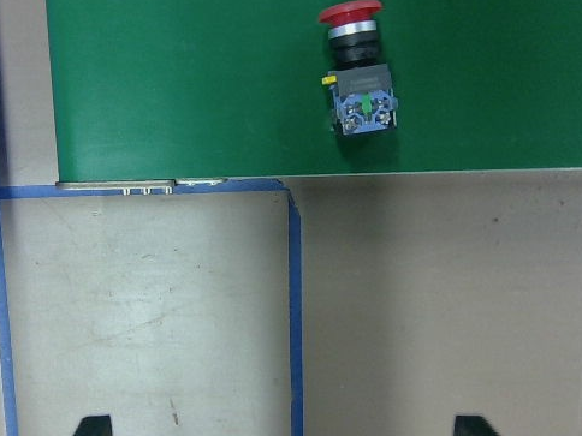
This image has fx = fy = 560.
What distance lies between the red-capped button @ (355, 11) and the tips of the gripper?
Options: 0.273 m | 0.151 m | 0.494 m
0.273 m

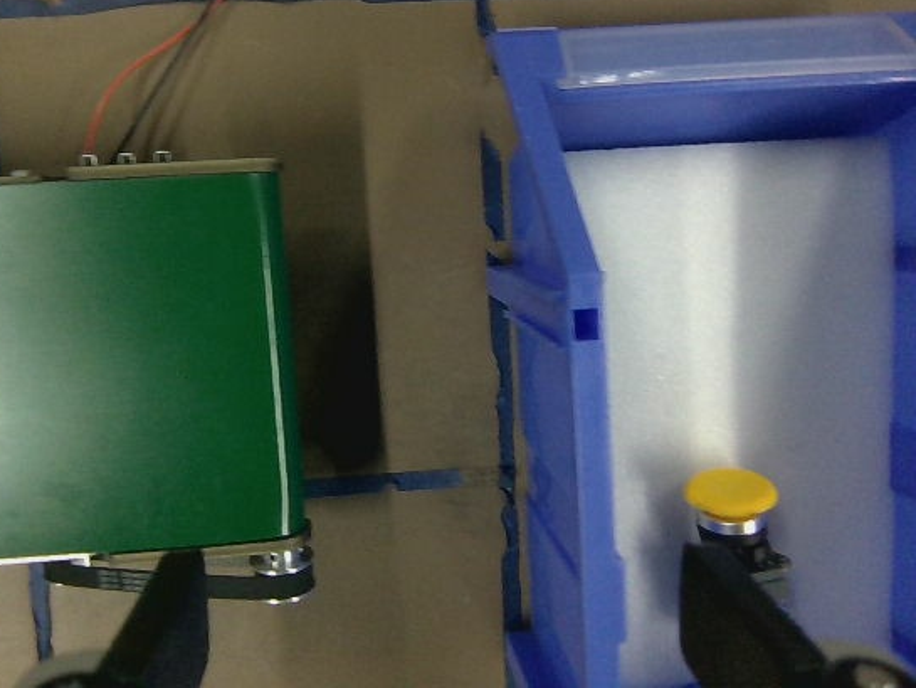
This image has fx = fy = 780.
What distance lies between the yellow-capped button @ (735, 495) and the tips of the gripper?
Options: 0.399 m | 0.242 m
0.242 m

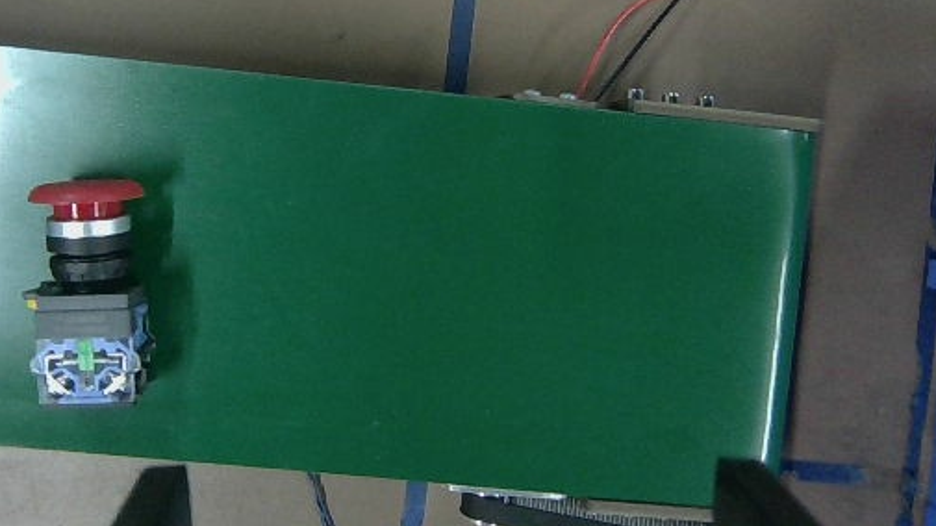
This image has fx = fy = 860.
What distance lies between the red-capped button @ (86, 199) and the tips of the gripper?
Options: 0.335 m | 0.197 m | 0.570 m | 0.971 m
0.197 m

